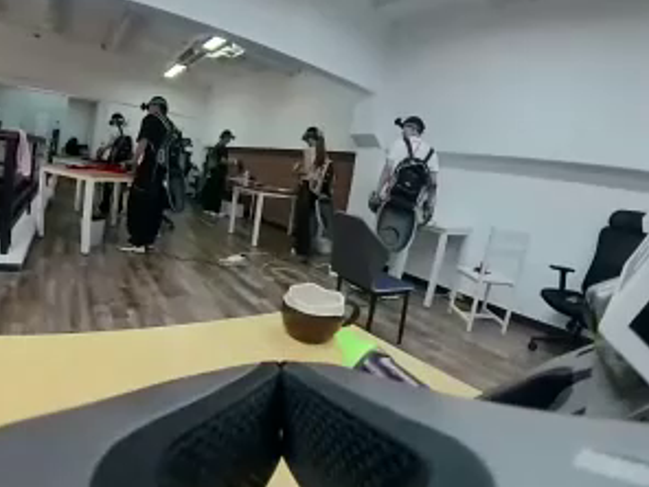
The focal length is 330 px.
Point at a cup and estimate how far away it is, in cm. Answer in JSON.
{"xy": [316, 312], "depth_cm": 47.9}
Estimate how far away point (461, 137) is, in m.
3.366
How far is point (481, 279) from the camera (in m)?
2.609
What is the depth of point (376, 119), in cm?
426.9
